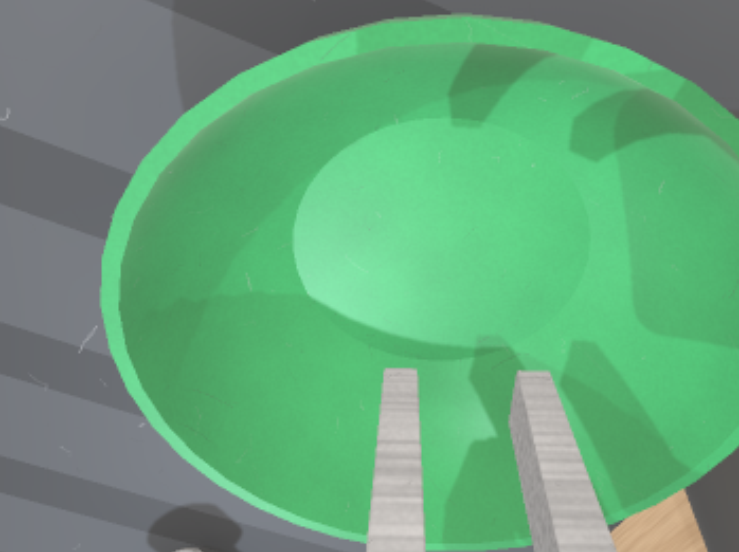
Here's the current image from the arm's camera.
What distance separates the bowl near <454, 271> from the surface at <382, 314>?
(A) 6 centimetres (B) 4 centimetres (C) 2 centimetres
(C) 2 centimetres
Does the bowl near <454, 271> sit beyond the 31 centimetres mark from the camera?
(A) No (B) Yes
(A) No
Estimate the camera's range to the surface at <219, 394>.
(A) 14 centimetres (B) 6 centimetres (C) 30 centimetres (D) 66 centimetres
(A) 14 centimetres
